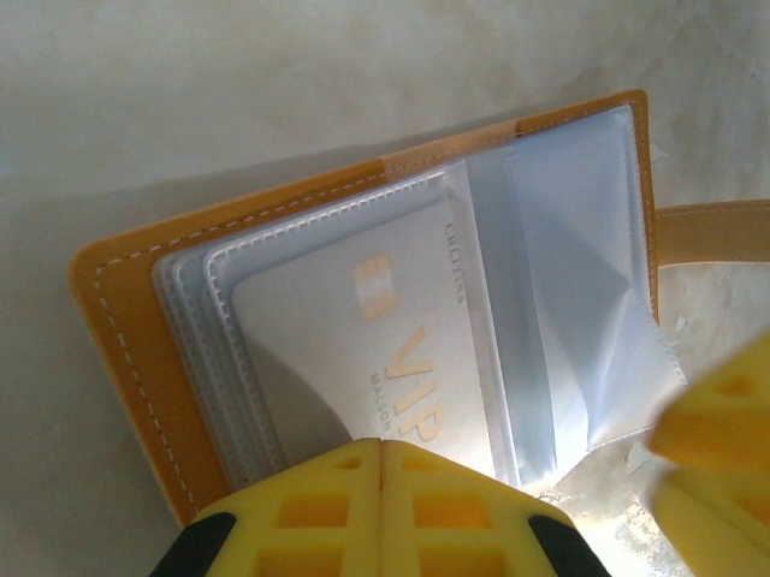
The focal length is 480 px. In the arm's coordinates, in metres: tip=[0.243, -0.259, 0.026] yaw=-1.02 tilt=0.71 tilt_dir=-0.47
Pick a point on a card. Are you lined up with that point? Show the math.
Card: at (349, 337)
Where the gripper would land, going straight down: (347, 443)
Offset right in the image ≈ -0.006 m
Offset up in the image ≈ 0.026 m
Image right, in the arm's axes = (cos(yaw), sin(yaw)) = (cos(-1.02), sin(-1.02)) = (0.523, -0.852)
Image up, in the arm's axes = (-sin(yaw), cos(yaw)) = (0.852, 0.523)
Move = offset right × image right + offset up × image up = -0.006 × (0.523, -0.852) + 0.026 × (0.852, 0.523) = (0.019, 0.019) m
New position = tip + move = (0.243, -0.259) + (0.019, 0.019) = (0.262, -0.240) m
Distance to move = √(0.019² + 0.019²) = 0.027 m
Lined up (within 0.02 m)? 0.027 ≥ 0.02, so no
